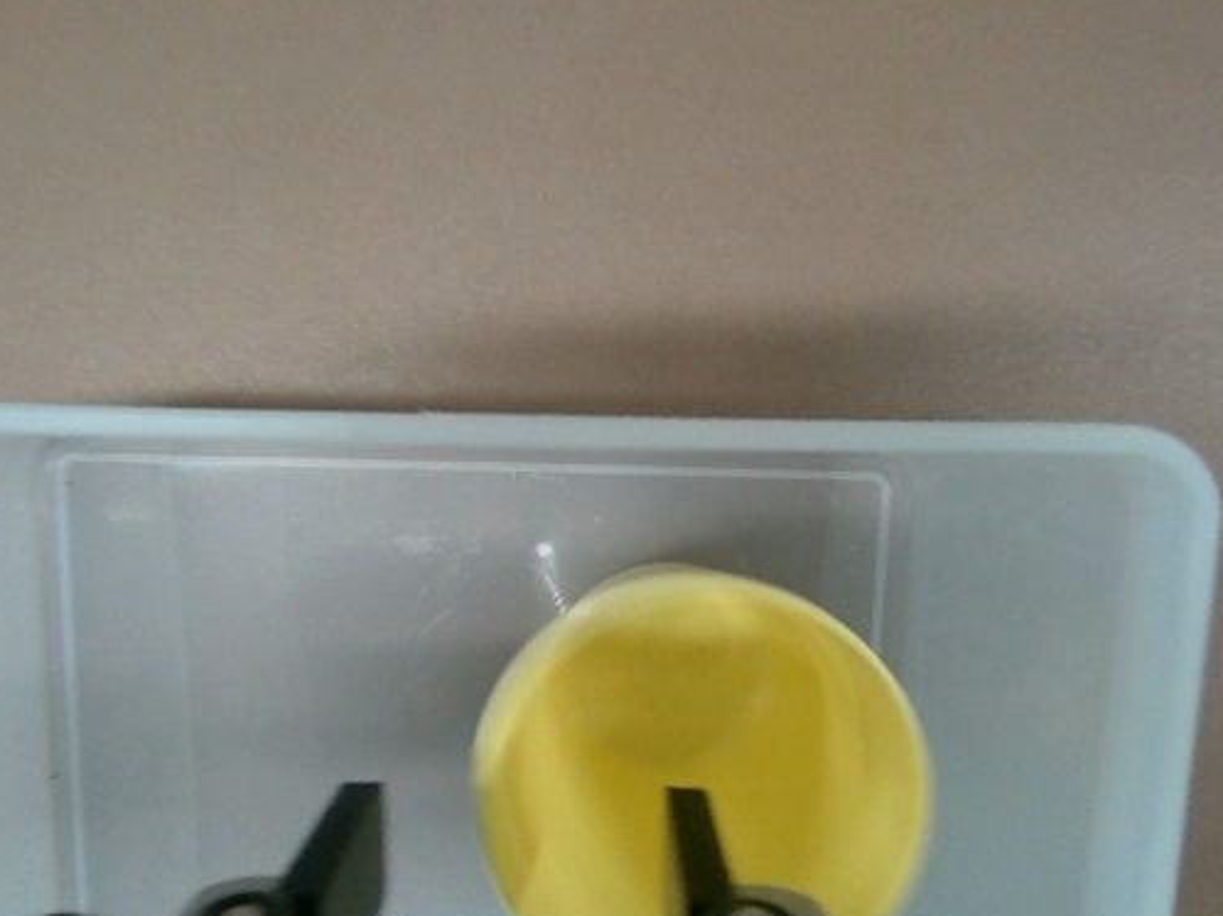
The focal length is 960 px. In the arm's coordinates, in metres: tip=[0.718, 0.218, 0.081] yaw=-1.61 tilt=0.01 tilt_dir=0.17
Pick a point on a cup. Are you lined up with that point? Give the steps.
Cup: at (706, 747)
Spot straight below the gripper: (522, 871)
Error right in the image ≈ 0.039 m
Error up in the image ≈ 0.001 m
Image right, in the arm's axes = (cos(yaw), sin(yaw)) = (cos(-1.61), sin(-1.61)) = (-0.039, -0.999)
Image up, in the arm's axes = (-sin(yaw), cos(yaw)) = (0.999, -0.039)
Move = error right * image right + error up * image up = 0.039 * (-0.039, -0.999) + 0.001 * (0.999, -0.039) = (-0.001, -0.039) m
Target = tip + move = (0.718, 0.218) + (-0.001, -0.039) = (0.717, 0.179) m
Length of the move = sqrt((-0.001)^2 + (-0.039)^2) = 0.039 m
Lined up (within 0.02 m)? 0.039 >= 0.02, so no
